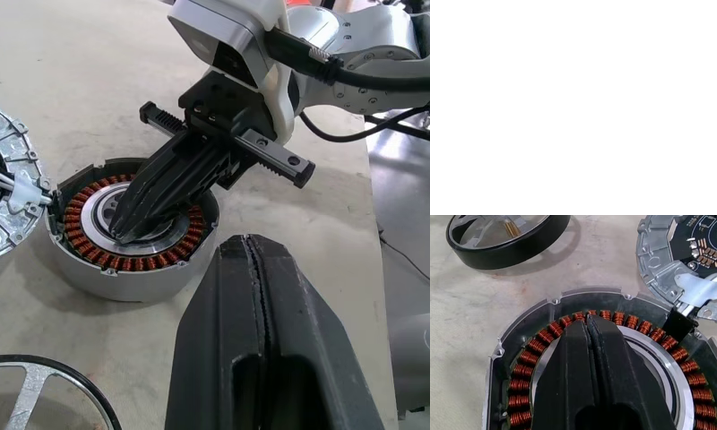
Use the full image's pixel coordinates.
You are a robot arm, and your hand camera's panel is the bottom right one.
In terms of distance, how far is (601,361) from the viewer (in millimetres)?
69

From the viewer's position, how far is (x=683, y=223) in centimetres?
12.8

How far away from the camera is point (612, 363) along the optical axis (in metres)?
0.07

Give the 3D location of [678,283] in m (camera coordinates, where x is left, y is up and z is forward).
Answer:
(-0.048, 0.018, 0.116)

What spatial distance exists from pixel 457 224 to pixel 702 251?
0.491 feet

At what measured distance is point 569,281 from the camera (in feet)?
0.53

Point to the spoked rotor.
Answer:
[519,246]

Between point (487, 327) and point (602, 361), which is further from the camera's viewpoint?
point (487, 327)

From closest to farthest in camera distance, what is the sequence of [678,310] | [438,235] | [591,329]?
1. [591,329]
2. [678,310]
3. [438,235]

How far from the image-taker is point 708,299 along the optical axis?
10.7cm

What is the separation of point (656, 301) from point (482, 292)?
0.321ft

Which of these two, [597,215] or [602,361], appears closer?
[602,361]

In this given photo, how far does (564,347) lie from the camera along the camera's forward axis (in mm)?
76

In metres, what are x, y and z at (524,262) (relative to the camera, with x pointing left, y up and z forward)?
(0.033, 0.040, 0.167)

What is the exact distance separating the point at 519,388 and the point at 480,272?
9.2 centimetres

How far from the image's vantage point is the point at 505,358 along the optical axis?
0.10 meters

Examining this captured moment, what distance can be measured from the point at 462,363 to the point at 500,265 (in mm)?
61

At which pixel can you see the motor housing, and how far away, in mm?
(522, 394), 96 mm

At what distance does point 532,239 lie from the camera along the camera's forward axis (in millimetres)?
141
